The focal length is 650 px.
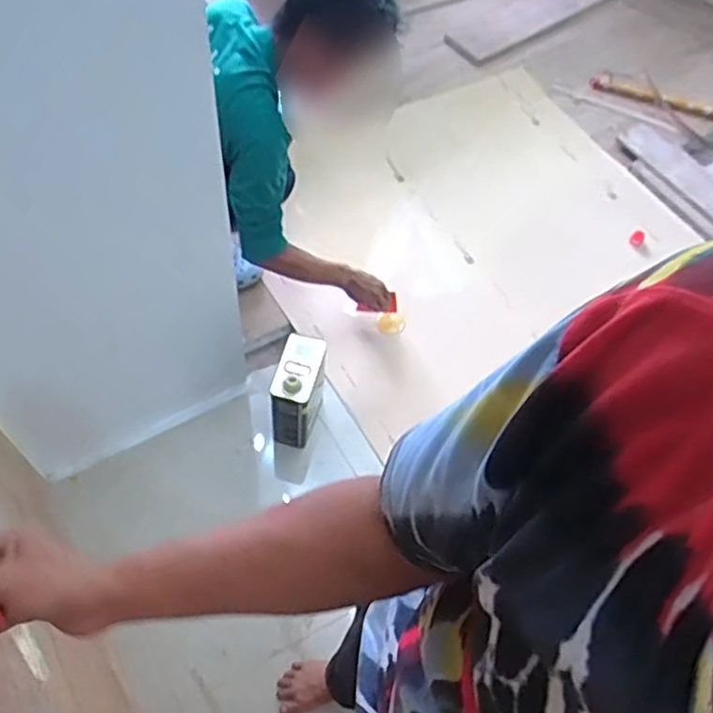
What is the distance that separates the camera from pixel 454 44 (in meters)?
2.237

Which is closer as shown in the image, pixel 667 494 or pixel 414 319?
pixel 667 494

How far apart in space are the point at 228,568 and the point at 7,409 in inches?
46.95

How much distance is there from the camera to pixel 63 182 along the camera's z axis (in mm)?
1174

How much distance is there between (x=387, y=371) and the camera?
186.8 centimetres

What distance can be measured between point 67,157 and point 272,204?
1.458ft

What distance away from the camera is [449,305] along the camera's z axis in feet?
6.349

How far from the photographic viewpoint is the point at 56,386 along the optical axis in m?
1.422

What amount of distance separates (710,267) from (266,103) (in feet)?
4.256

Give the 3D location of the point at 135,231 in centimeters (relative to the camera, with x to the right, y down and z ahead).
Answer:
(-42.8, -23.7, 125.4)

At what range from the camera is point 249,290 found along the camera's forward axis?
176.8 cm

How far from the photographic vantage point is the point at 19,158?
1131mm

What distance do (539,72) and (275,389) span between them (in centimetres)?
138.3

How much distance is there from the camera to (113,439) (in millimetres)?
1579

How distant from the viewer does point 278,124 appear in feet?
4.620

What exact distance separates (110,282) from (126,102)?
0.387 metres

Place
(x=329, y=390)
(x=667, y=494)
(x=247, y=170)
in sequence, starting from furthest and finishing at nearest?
(x=329, y=390) > (x=247, y=170) > (x=667, y=494)

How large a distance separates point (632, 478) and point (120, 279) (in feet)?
4.130

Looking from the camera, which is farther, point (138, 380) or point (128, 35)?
point (138, 380)

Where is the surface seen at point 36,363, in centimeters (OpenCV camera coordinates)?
(-71.4, 1.4, 138.5)

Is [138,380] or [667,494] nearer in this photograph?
[667,494]

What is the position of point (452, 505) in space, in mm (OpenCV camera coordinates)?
(48, 77, 337)

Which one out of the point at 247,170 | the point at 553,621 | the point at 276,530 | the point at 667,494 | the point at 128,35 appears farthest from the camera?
the point at 247,170
